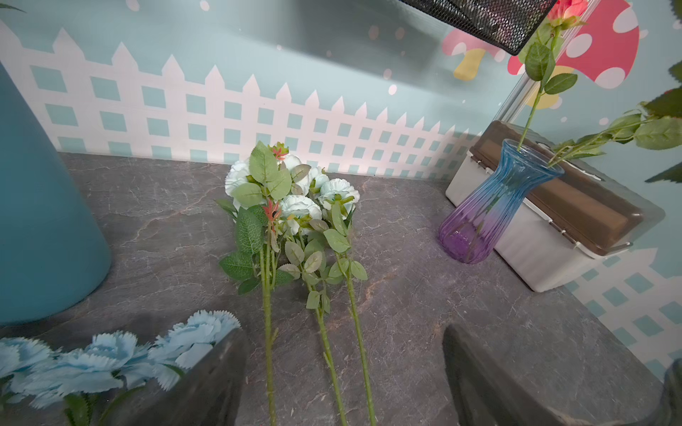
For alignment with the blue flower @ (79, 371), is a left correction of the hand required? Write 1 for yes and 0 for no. 1
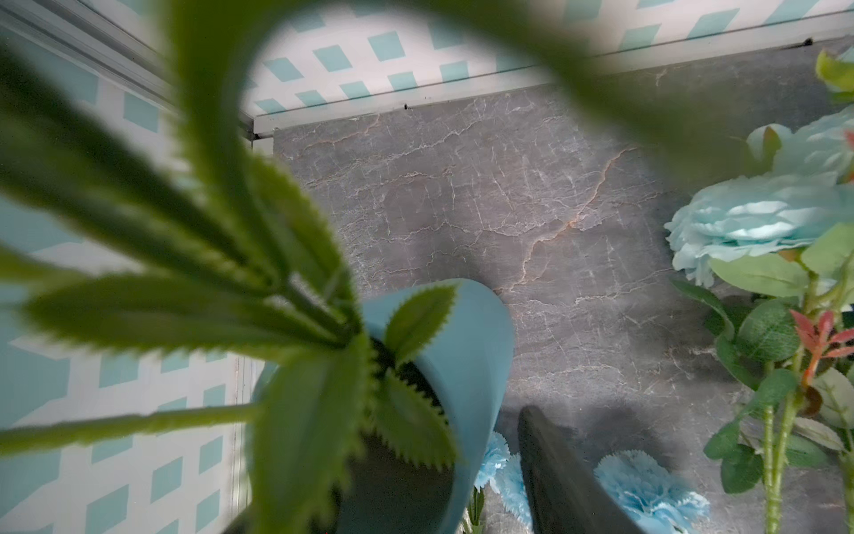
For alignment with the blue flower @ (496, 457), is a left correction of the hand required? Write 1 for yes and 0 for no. 0
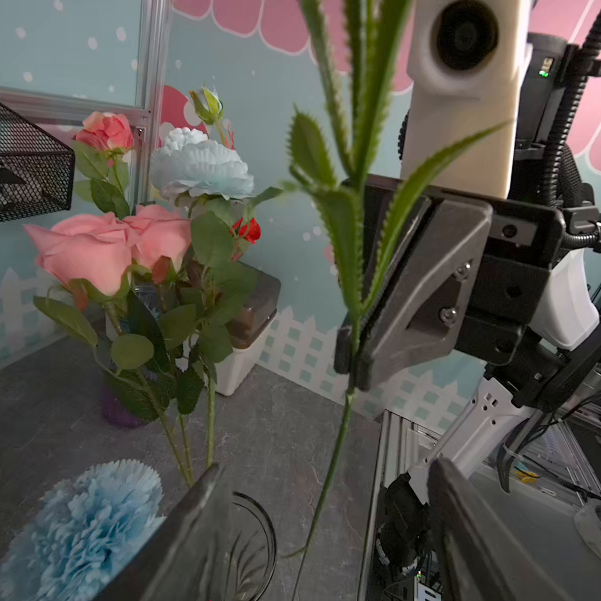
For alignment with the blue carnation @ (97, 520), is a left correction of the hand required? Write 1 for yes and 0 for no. 1
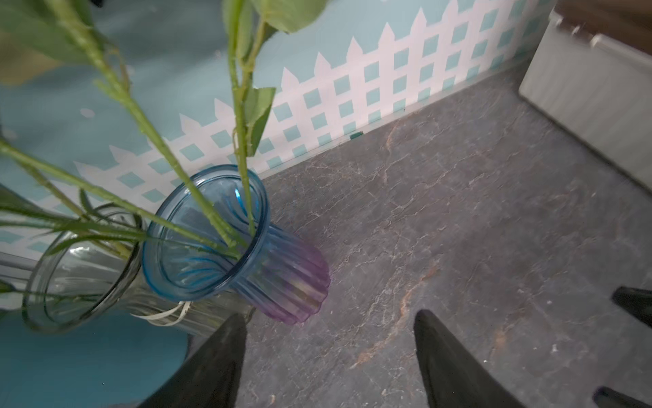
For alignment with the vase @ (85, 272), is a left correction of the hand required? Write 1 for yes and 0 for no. 1
